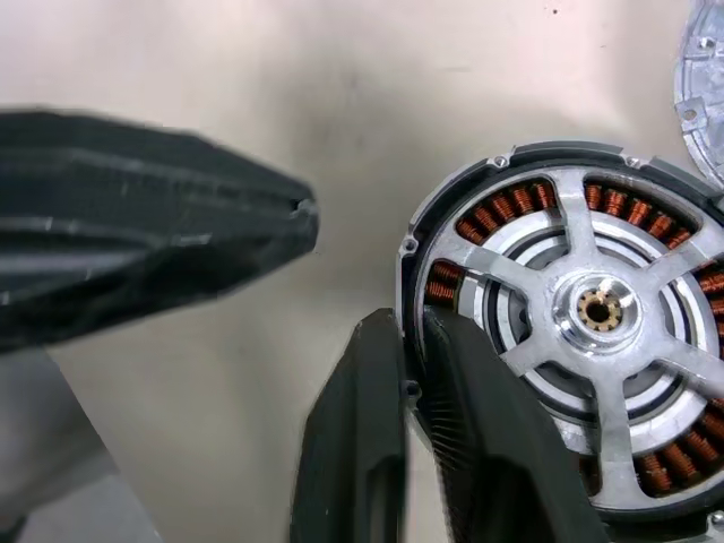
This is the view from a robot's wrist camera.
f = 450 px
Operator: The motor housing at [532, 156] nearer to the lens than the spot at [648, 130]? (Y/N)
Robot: Y
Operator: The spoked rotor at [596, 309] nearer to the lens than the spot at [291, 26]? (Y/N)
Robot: Y
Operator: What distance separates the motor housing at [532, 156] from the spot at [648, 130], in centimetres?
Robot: 7.1
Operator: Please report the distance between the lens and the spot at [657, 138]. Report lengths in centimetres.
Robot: 14.1
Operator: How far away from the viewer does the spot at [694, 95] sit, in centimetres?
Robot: 14.2
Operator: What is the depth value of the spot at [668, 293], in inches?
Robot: 3.7
